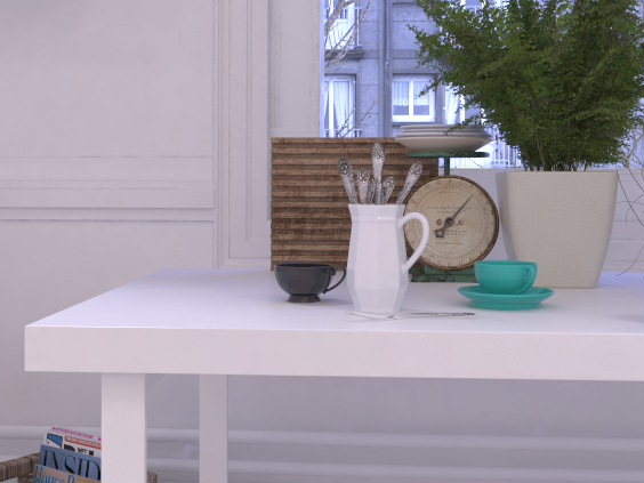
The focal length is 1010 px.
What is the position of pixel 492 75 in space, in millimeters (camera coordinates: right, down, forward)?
(250, -243, 1477)

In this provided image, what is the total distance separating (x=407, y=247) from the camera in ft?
5.34

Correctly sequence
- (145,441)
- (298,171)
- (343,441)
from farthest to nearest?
1. (343,441)
2. (298,171)
3. (145,441)

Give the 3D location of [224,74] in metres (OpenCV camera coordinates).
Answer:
(-0.20, -0.35, 2.08)

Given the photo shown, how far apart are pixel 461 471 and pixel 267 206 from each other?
0.66m

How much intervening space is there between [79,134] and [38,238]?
236 millimetres

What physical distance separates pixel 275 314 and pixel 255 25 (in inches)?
40.4

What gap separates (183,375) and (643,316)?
1.16m

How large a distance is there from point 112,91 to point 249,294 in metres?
0.85

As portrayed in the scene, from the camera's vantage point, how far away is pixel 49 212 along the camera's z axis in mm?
2114

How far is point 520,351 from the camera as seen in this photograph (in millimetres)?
1079

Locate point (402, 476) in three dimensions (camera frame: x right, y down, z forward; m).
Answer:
(0.16, 0.47, 2.06)

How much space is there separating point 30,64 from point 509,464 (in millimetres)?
1298

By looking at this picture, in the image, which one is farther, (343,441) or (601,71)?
(343,441)

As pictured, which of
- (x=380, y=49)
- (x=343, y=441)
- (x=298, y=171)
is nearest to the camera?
(x=298, y=171)

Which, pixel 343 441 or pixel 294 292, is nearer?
pixel 294 292

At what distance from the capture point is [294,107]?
2.12 meters

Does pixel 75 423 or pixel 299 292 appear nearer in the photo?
pixel 299 292

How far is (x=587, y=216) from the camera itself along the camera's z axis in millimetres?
1491

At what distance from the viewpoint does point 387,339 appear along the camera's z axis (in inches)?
42.7

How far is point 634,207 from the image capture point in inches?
82.7

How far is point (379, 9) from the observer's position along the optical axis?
211 inches

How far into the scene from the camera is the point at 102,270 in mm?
2127
